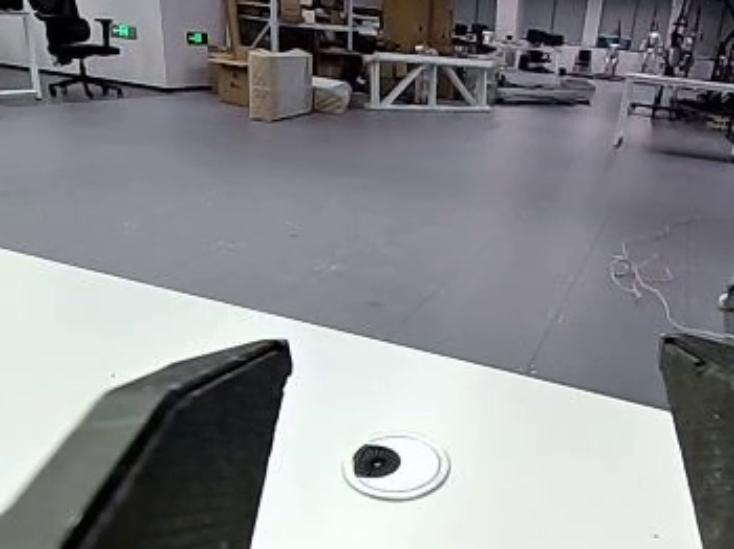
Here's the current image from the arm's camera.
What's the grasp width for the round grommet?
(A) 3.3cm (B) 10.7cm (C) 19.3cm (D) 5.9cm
D
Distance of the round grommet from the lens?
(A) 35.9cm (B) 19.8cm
A
